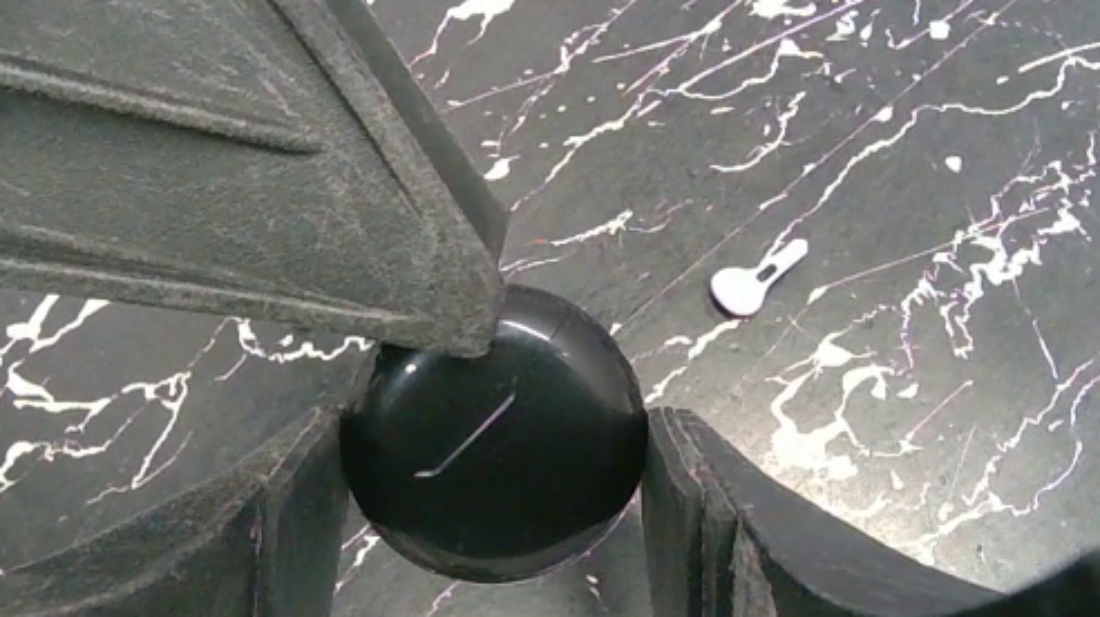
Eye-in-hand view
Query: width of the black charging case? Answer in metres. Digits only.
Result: 0.047
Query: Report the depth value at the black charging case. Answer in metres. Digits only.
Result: 0.133
